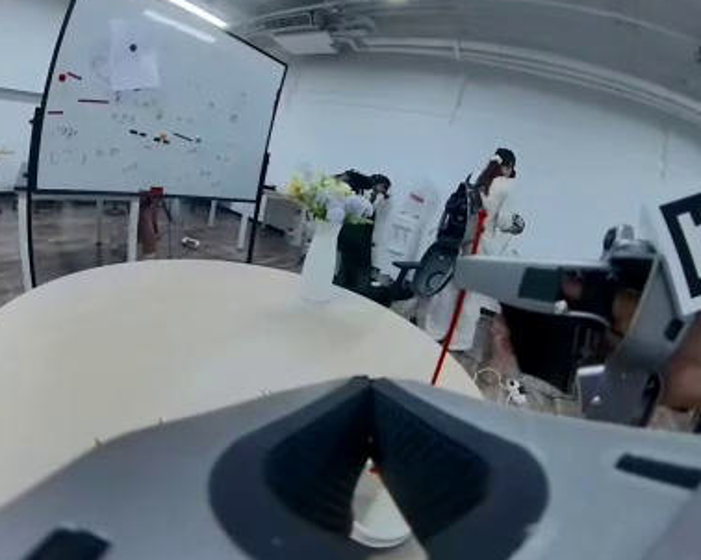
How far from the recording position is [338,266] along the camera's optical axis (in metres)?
1.777

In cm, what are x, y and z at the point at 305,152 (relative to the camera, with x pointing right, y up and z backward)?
(-67.1, 179.7, -370.9)

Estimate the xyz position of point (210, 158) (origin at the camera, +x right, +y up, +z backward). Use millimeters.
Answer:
(-745, 615, -1304)

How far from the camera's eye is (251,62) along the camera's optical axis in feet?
3.931

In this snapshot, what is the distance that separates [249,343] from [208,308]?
0.157 meters

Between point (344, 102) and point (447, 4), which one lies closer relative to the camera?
point (447, 4)

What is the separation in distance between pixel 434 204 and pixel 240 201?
219.9cm

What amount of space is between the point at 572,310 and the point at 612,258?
0.123 feet

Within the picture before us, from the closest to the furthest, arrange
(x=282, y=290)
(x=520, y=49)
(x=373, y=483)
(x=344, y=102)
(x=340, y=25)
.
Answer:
(x=373, y=483) < (x=282, y=290) < (x=520, y=49) < (x=340, y=25) < (x=344, y=102)

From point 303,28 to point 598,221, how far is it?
413.5 cm

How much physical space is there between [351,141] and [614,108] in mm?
3190

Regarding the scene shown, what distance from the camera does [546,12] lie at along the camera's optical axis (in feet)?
5.452

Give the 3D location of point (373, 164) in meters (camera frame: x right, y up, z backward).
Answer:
(0.280, 1.443, -3.274)

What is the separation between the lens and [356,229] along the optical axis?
62.95 inches

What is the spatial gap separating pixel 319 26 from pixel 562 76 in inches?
110.97

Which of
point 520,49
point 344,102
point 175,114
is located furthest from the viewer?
point 344,102

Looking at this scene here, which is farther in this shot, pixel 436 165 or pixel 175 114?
pixel 436 165

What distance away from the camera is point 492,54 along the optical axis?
1.995m

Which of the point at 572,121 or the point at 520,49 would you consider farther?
the point at 572,121

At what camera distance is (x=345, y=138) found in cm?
339.5

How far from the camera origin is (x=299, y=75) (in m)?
3.573

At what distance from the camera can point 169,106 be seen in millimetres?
1009

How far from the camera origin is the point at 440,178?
2.939 m
